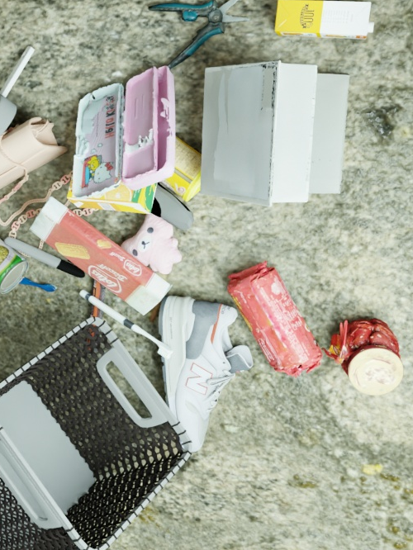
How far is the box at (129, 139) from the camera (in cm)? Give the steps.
Edge pixels: (140, 73), (139, 188)
Actual size ≈ 16.2 cm
Size in pixels = sqrt((140 - 139)^2 + (188 - 73)^2) = 115 px
Focal length ≈ 760 px
Distance from the camera = focal length * actual size / size in pixels = 760 * 16.2 / 115 = 107.1 cm
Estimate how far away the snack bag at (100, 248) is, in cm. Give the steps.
Edge pixels: (39, 211), (160, 301)
Actual size ≈ 22.5 cm
Size in pixels = sqrt((160 - 39)^2 + (301 - 211)^2) = 151 px
Distance from the camera = focal length * actual size / size in pixels = 760 * 22.5 / 151 = 113.2 cm
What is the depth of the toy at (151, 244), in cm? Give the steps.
Edge pixels: (138, 230), (180, 261)
Actual size ≈ 7.8 cm
Size in pixels = sqrt((180 - 138)^2 + (261 - 230)^2) = 52 px
Distance from the camera = focal length * actual size / size in pixels = 760 * 7.8 / 52 = 114.0 cm
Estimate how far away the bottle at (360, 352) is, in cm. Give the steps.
Edge pixels: (326, 352), (399, 352)
Actual size ≈ 9.9 cm
Size in pixels = 399 - 326 = 73 px
Distance from the camera = focal length * actual size / size in pixels = 760 * 9.9 / 73 = 103.1 cm
